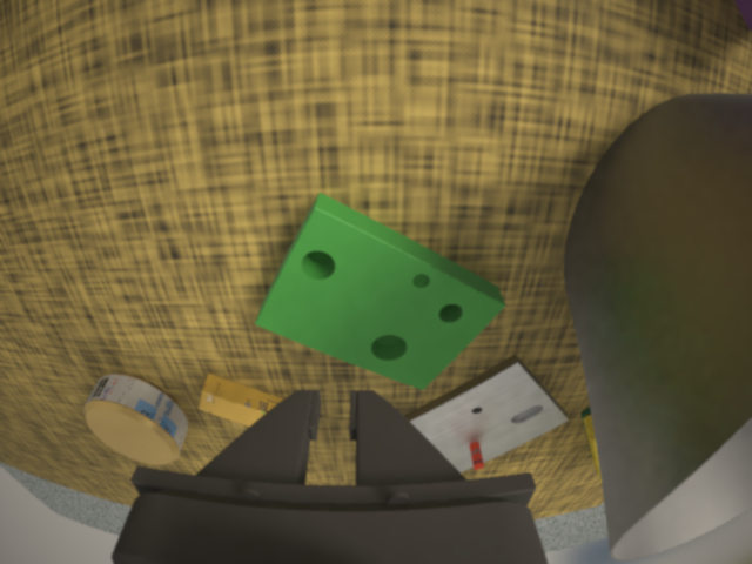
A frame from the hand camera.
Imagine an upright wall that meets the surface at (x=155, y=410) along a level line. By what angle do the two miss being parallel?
0°
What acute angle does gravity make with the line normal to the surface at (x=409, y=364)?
0°
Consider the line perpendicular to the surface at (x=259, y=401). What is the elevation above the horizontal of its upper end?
0°
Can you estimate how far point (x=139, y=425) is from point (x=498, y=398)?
25 cm
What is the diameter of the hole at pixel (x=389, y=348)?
2 cm
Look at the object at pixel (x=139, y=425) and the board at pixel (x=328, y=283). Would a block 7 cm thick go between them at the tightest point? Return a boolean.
True
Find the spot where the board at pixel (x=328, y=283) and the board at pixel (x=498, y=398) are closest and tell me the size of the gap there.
3 cm
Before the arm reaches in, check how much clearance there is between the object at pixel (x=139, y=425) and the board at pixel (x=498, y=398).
15 cm
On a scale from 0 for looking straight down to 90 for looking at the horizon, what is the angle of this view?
35°
